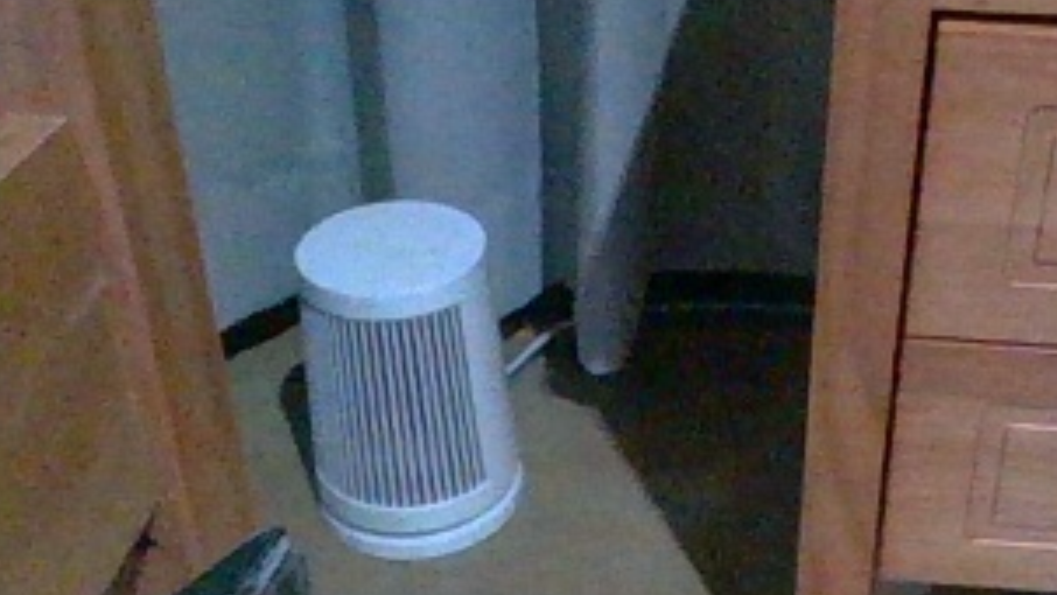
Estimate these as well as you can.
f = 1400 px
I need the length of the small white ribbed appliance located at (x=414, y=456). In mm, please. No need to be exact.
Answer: 225 mm
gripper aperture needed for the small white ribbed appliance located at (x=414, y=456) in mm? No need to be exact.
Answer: 118 mm
